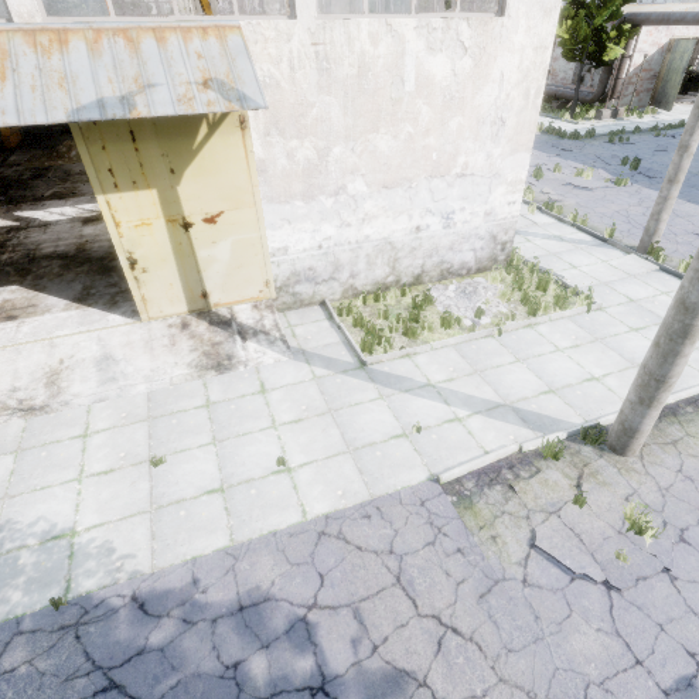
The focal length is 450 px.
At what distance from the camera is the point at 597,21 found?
28.2 meters

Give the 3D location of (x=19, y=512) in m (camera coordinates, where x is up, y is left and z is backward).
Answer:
(-2.35, 4.68, -6.48)

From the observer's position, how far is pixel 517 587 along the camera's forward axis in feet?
17.2

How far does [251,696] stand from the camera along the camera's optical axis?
447 centimetres

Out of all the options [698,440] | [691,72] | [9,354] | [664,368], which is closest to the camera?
[664,368]

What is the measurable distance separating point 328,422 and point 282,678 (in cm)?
388

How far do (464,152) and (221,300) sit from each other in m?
6.30

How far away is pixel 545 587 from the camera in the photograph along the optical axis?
524 centimetres

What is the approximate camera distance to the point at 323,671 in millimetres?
4624

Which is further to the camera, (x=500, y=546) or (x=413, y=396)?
(x=413, y=396)

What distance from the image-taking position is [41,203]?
1668 centimetres

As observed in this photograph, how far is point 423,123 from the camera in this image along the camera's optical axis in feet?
31.6

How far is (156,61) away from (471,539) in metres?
8.18

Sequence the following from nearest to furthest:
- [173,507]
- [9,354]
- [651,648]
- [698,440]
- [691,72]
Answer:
[651,648] → [173,507] → [698,440] → [9,354] → [691,72]

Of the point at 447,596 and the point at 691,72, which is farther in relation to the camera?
the point at 691,72

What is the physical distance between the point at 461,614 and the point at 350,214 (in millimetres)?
8005

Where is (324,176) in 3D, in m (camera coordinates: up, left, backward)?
(3.48, 0.48, -9.53)

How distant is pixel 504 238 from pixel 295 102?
6.20 m

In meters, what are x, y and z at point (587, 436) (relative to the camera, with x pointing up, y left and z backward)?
(-1.42, -3.86, -7.07)

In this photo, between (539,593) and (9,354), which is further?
(9,354)

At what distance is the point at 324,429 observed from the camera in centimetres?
762

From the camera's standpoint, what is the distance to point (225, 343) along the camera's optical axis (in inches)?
376

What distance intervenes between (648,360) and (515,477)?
2.47m
